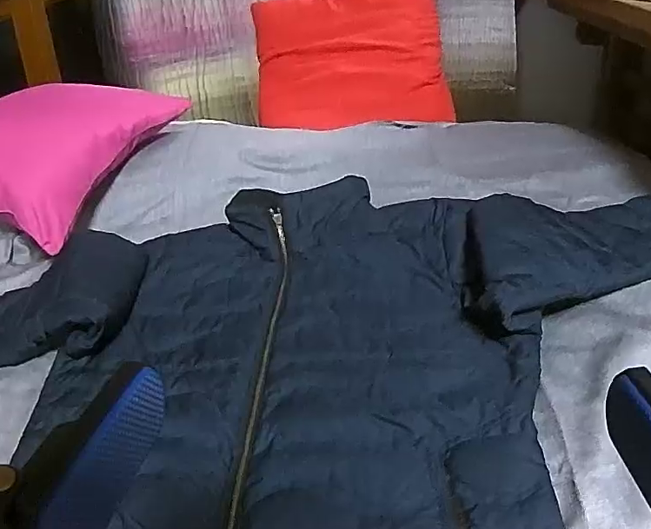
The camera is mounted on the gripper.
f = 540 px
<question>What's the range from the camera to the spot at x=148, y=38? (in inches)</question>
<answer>Approx. 47.6 in.</answer>
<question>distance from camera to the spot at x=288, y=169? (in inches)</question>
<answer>Approx. 35.1 in.</answer>
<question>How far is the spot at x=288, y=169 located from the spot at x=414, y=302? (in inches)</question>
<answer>Approx. 17.0 in.</answer>
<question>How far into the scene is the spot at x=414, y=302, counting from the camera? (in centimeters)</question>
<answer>Approx. 54.1 cm.</answer>
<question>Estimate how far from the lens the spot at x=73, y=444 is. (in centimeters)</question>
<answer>Approx. 8.6 cm.</answer>
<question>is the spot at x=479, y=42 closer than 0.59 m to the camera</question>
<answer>Nope.</answer>
